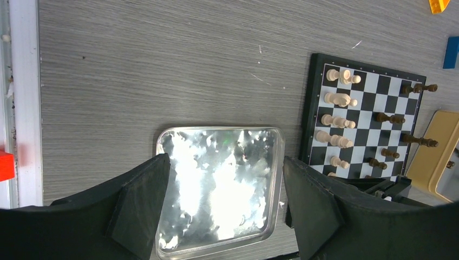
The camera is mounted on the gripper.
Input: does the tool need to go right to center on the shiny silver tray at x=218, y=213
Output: no
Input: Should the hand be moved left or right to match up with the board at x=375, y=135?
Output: right
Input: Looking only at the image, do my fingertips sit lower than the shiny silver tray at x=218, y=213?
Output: no
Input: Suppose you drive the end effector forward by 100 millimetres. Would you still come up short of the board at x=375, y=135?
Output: yes
